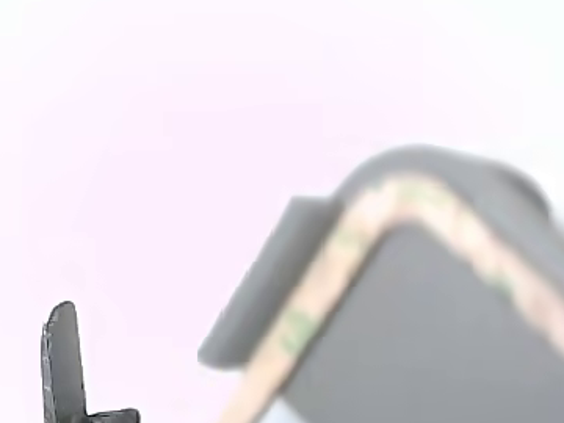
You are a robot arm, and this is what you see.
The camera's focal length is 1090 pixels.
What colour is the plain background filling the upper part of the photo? Very pale pinkish white
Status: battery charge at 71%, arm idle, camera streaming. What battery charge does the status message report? The battery charge is reported as 71%.
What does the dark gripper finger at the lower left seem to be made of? It seems to be made of plastic.
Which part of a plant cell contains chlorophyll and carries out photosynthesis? The chloroplast
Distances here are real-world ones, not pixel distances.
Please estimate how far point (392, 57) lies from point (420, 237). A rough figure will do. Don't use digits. Eighty-one millimetres.
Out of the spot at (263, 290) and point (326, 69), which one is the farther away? Point (326, 69).
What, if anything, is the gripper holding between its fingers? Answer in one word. Nothing
